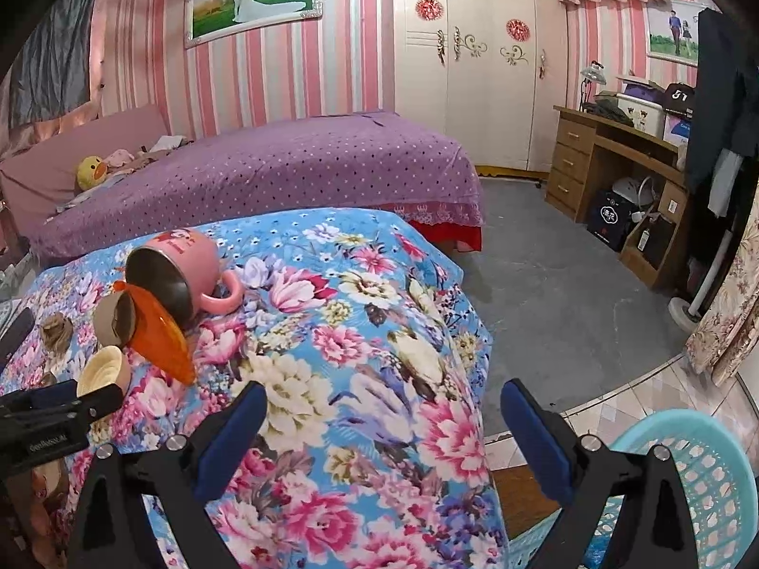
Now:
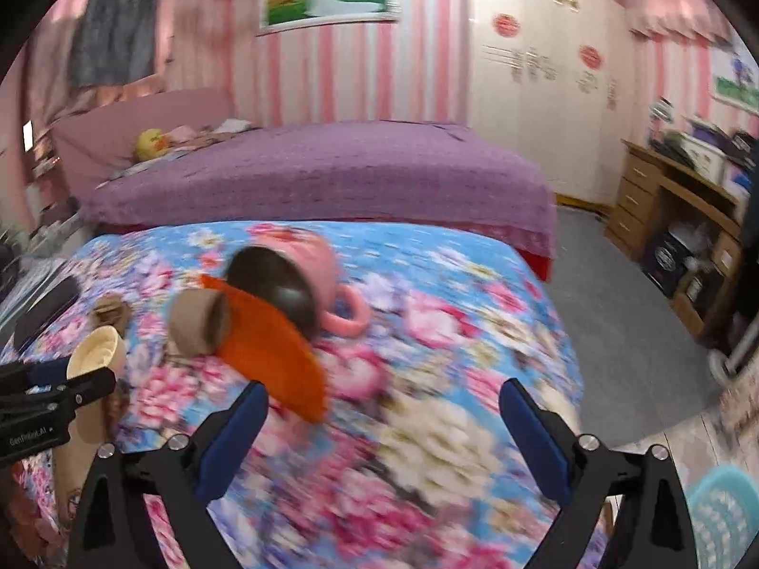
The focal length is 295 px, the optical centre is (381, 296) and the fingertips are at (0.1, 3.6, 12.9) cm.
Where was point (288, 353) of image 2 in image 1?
[168, 333]
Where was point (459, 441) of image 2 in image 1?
[295, 390]
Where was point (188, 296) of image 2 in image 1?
[104, 301]
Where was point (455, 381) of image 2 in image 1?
[302, 338]
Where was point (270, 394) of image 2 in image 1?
[161, 368]
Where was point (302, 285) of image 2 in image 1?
[178, 276]
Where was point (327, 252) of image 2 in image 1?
[209, 245]
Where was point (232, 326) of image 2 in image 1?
[136, 319]
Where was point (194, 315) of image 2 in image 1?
[108, 315]
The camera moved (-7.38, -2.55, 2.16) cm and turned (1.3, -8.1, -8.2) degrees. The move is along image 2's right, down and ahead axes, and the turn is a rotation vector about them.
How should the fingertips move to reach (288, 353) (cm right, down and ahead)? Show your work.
Same point in image 1: (168, 333)
Lens distortion: too large to triangulate
Depth: about 15.5 cm
Right of the camera: about -5.2 cm
Down from the camera: about 3.2 cm
From the fingertips = (right, down, depth) - fingertips = (-5.2, 3.2, 15.5) - (0.1, 3.6, 12.9) = (-5.3, -0.4, 2.6) cm
If I closed now, would that point be between the fingertips? no
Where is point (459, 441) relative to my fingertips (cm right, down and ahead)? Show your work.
Same point in image 1: (295, 390)
Lens distortion: too large to triangulate
Depth: about 14.0 cm
Right of the camera: about 4.1 cm
Down from the camera: about 7.7 cm
From the fingertips = (right, down, depth) - fingertips = (4.1, 7.7, 14.0) - (0.1, 3.6, 12.9) = (4.0, 4.1, 1.1) cm
If I closed now, would that point be between the fingertips? no
